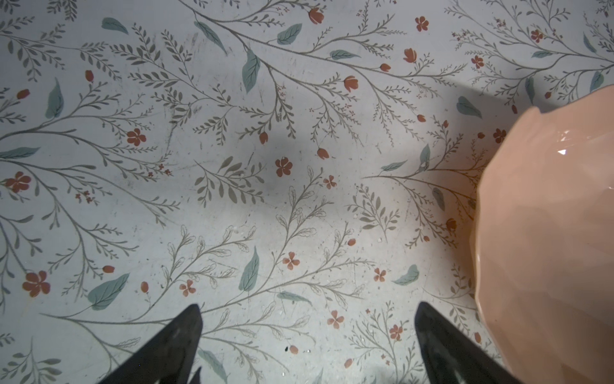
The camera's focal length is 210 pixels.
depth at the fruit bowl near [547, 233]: 22 cm.
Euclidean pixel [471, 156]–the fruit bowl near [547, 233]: 11 cm.
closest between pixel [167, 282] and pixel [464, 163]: Pixel [167, 282].
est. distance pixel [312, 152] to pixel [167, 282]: 16 cm.
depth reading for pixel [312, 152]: 20 cm.
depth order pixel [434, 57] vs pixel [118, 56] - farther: Pixel [434, 57].
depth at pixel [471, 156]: 23 cm.
